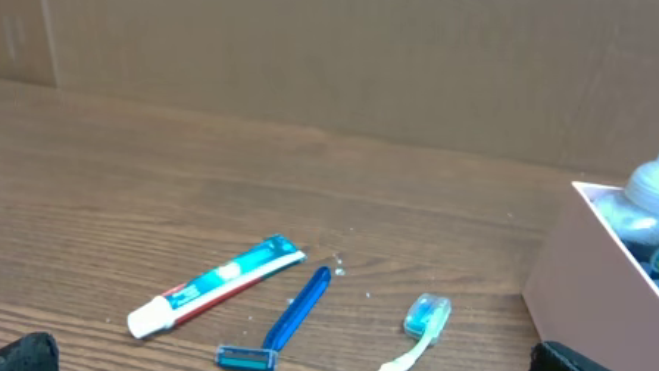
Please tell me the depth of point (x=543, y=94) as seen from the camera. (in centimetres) 57.1 cm
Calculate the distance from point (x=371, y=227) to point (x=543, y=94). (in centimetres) 28.6 cm
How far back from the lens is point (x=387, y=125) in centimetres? 61.1 cm
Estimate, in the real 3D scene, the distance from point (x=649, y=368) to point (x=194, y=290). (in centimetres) 25.3 cm
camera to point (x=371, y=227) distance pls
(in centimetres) 44.0 cm
